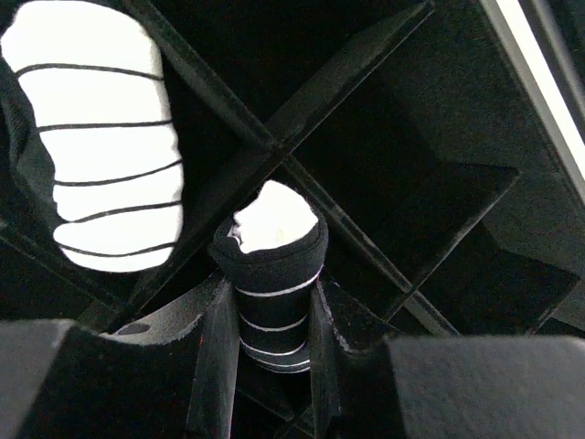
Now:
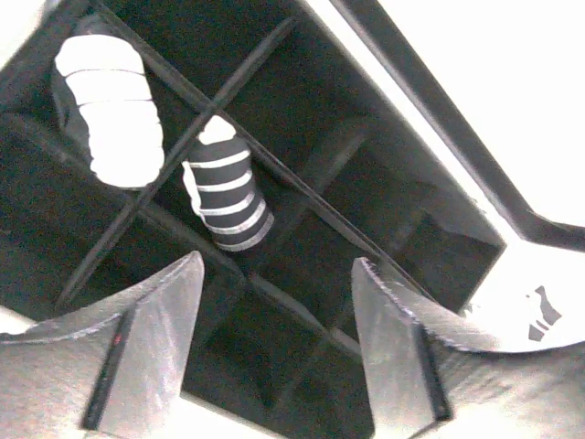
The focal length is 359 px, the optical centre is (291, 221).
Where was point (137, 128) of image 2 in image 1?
[142, 173]
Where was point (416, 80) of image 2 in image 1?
out of view
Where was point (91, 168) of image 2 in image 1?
[56, 239]
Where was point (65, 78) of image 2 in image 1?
[17, 76]
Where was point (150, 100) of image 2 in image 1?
[166, 122]
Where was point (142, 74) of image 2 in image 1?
[156, 78]
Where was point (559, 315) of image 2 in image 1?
out of view
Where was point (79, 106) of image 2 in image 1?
[41, 130]
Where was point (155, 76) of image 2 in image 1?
[184, 83]
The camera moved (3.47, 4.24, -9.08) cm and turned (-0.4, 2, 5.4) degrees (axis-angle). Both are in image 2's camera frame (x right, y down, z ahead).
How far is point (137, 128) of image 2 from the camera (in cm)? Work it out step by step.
Same point in image 1: (142, 173)
Lens distortion: small
Without the rotation = (142, 173) rotated by (0.4, -2, -5.4) degrees = (123, 185)
Parallax in y = 185 − 128 = 57 px
Pixels from centre = 185 − 221 = -36 px
Depth = (focal length × move down − pixels from centre × move ahead) ÷ parallax = (359 × 4.24 − (-36) × (-9.08)) ÷ 57 = (1522.16 − 326.88) ÷ 57 = 1195.28 ÷ 57 = 21.0 cm
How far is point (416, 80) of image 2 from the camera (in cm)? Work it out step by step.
Same point in image 1: out of view, so can't triangulate
Depth ≈ 22.1 cm
